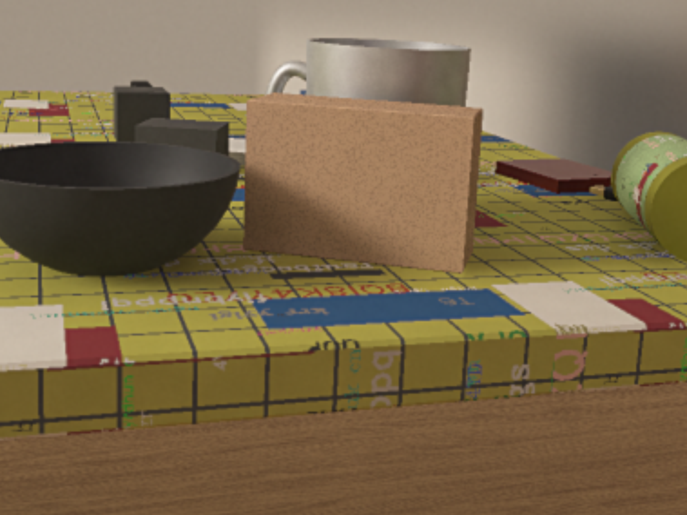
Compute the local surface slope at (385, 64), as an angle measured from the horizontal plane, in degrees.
89
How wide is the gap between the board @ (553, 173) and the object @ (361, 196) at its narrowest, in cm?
20.2
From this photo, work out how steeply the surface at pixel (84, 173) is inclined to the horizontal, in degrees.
69
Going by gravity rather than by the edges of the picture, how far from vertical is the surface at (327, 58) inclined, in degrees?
1
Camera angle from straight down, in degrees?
75
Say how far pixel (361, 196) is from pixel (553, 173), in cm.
28.4
